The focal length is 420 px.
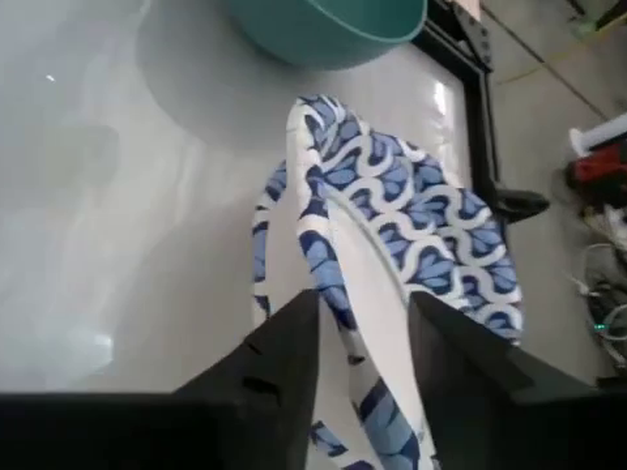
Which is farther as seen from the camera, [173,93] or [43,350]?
[173,93]

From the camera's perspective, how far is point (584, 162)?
2.407 meters

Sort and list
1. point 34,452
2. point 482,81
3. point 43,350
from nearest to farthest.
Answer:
point 34,452 < point 43,350 < point 482,81

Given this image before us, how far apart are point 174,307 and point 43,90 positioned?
0.374 ft

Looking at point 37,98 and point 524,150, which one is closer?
point 37,98

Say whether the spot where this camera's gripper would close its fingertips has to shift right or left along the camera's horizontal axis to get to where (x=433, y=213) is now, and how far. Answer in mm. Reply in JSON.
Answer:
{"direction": "right", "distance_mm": 65}

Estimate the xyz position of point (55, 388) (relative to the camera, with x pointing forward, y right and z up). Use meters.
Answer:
(0.160, -0.097, -0.058)

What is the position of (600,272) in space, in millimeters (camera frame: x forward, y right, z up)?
(2279, 1586, -206)

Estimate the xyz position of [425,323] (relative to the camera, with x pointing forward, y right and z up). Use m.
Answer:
(0.092, 0.024, -0.019)

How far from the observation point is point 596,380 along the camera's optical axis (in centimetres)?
197.2

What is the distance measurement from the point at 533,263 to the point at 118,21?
2.105 metres

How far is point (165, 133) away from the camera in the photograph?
22.0cm

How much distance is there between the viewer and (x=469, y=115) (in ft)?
1.358

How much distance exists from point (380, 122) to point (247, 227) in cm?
16.1

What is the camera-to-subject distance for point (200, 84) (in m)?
0.243

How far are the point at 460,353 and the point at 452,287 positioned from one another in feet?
0.650

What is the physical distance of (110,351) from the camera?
0.174 m

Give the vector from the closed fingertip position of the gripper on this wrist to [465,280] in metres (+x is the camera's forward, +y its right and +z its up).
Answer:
(0.162, 0.086, -0.011)

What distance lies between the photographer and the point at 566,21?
334.8 centimetres

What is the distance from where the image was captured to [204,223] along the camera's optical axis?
0.710ft

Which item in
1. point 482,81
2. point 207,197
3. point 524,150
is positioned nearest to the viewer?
point 207,197

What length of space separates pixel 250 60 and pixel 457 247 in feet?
0.593

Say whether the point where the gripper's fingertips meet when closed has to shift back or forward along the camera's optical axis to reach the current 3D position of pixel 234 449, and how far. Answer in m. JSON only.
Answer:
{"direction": "back", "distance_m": 0.065}

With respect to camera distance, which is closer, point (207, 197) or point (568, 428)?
point (568, 428)

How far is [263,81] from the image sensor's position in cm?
27.2

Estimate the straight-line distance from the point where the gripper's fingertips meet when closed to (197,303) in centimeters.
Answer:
11.6

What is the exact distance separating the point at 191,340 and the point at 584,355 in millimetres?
2316
